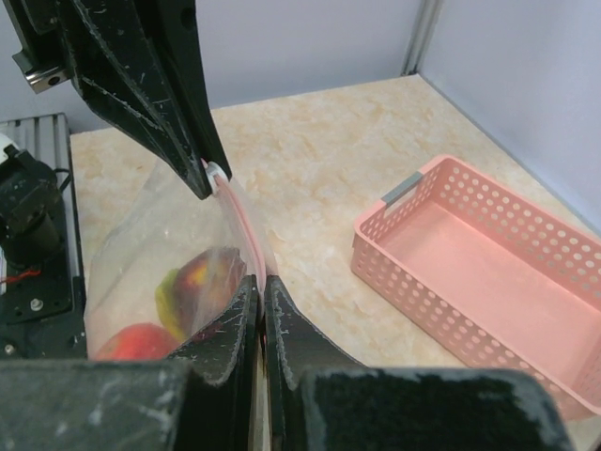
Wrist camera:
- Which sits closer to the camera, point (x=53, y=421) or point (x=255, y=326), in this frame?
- point (x=53, y=421)
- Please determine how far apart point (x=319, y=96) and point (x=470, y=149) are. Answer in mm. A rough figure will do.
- 293 mm
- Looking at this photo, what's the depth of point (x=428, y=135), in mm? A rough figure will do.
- 745 mm
